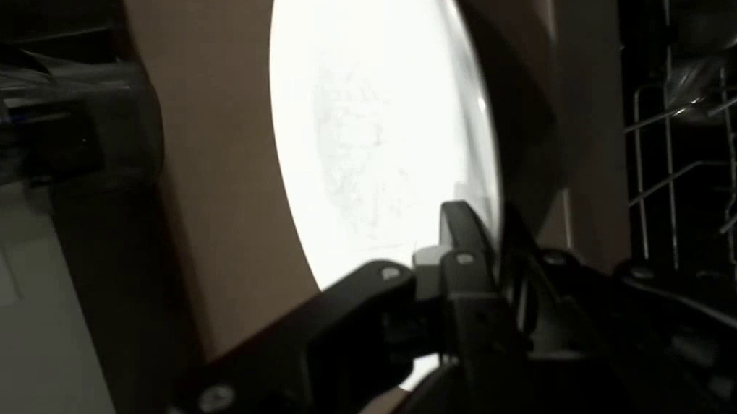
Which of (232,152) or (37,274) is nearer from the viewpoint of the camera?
(232,152)

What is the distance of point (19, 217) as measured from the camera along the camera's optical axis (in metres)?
0.544

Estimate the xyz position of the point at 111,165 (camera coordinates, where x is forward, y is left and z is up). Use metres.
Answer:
(0.541, 0.258, 0.043)

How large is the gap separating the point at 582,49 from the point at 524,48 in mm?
20

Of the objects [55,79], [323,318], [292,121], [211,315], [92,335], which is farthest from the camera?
[92,335]

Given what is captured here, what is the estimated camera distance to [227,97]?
1.305 ft

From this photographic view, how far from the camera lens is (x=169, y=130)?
0.529 metres

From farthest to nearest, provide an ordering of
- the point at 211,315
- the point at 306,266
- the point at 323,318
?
the point at 211,315, the point at 306,266, the point at 323,318

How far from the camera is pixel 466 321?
97 mm

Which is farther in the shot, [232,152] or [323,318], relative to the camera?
[232,152]

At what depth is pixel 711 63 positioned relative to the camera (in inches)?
15.01

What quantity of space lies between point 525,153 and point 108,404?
72.1 cm

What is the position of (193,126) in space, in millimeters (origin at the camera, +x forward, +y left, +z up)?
(474, 155, 72)

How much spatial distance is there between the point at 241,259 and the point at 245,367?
393mm

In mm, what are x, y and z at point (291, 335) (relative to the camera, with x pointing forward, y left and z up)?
(100, 14, -24)

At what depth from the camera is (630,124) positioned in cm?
36.9

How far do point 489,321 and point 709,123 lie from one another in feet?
1.350

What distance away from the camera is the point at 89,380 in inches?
27.54

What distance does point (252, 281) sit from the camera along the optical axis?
1.528 ft

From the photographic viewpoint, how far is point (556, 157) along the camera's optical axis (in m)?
0.177

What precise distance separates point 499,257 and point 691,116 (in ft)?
1.153

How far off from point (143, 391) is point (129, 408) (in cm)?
2.7

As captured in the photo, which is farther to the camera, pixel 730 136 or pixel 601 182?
pixel 730 136
